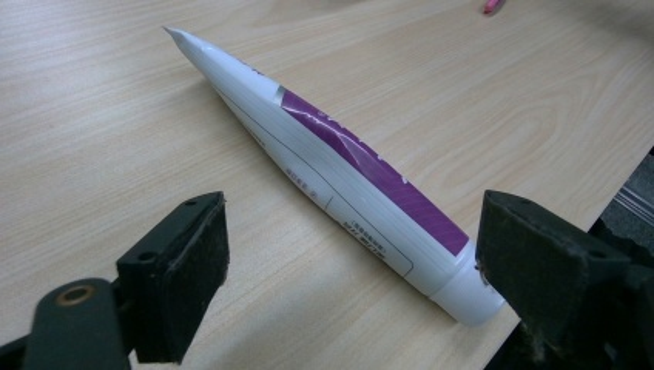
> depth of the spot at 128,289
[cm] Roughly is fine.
Roughly 6 cm
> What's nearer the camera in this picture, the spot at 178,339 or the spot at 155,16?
The spot at 178,339
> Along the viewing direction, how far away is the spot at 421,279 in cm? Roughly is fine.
Roughly 13 cm
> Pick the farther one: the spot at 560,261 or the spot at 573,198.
The spot at 573,198
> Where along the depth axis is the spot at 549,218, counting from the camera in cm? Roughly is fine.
Roughly 8 cm
